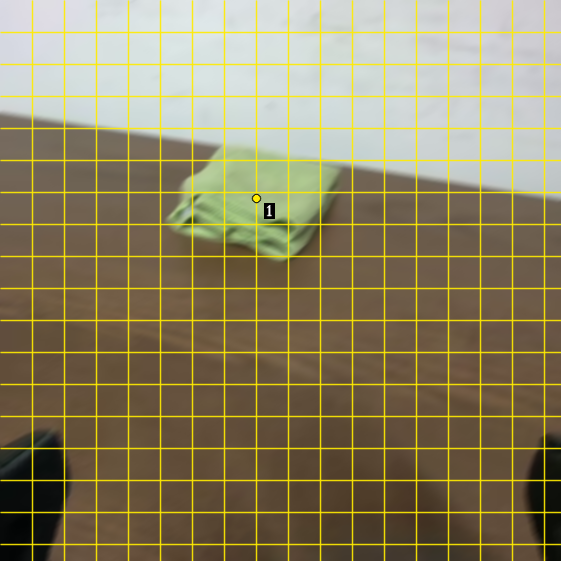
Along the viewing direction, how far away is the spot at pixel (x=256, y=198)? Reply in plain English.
The spot at pixel (x=256, y=198) lies at roughly 0.459 m from the camera.
